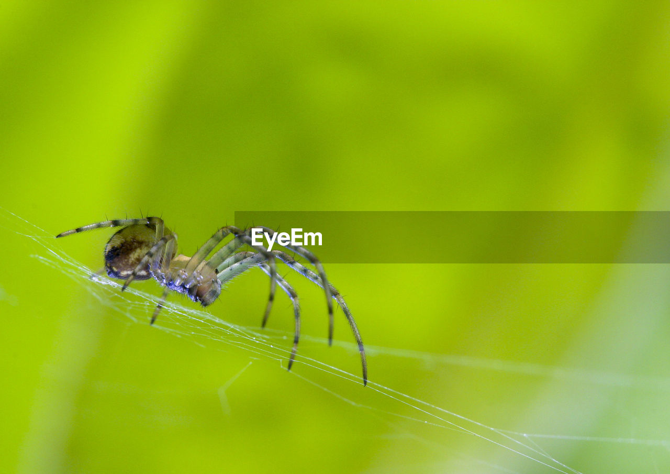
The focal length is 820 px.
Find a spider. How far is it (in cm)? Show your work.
Pixel: (211, 273)
Opposite edges: (61, 232), (347, 308)
Span in the image = √((347 − 61)² + (308 − 232)²) = 296 px
Actual span ≈ 1.6 cm
Distance from the camera = focal length × actual span / span in the image = 820 × 1.6 / 296 = 4.4 cm
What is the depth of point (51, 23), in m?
0.047
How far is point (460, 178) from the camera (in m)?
0.054
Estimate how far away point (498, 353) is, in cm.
5.2
